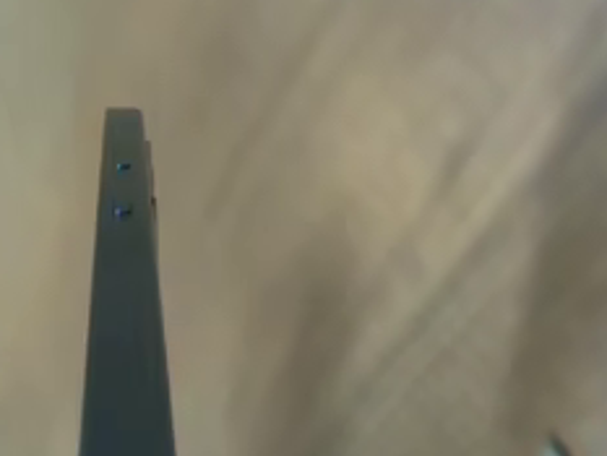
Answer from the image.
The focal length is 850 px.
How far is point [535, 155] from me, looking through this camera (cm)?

27.0cm

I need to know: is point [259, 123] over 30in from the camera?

nope

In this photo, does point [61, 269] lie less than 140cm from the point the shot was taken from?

yep

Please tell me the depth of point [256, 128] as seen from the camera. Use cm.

39.5cm

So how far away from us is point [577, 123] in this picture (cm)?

25.8cm

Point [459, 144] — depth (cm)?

29.4cm

